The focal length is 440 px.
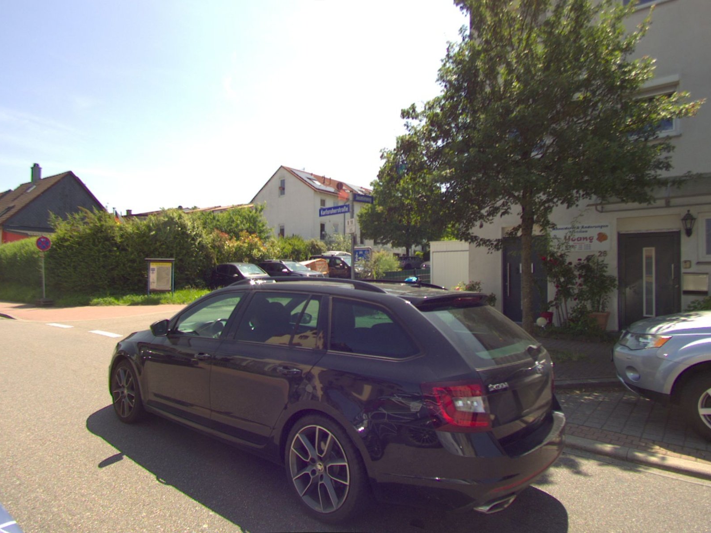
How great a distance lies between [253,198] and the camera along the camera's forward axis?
182ft

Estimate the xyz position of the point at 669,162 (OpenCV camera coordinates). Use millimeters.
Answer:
(4997, -1612, 7490)

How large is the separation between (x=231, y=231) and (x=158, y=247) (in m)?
10.9

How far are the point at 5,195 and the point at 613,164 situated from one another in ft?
168

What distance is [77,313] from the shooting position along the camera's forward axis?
15413 millimetres

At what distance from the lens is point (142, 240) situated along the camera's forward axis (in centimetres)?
1924

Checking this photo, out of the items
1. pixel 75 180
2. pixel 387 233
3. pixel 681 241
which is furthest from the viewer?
pixel 387 233

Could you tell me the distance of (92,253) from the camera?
18407 mm

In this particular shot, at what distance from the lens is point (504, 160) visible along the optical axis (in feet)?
20.7

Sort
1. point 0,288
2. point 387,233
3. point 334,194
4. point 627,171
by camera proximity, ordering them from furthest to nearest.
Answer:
point 334,194 → point 387,233 → point 0,288 → point 627,171

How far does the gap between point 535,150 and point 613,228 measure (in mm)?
4472

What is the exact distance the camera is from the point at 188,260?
68.4 feet

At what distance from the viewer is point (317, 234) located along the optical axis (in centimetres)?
5051

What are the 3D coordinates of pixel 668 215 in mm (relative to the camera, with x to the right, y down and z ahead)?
(6265, -1002, 9440)

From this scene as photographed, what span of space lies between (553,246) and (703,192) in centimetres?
273

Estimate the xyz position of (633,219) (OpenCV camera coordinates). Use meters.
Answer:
(5.84, -0.97, 9.84)

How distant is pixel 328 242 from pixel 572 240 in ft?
135

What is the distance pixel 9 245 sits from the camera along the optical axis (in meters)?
24.9

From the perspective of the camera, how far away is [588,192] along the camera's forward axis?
22.7 ft

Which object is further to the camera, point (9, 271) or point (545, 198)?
point (9, 271)

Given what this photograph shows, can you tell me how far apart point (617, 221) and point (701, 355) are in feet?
21.3

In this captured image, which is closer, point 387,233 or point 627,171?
point 627,171

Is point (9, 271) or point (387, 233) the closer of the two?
point (9, 271)
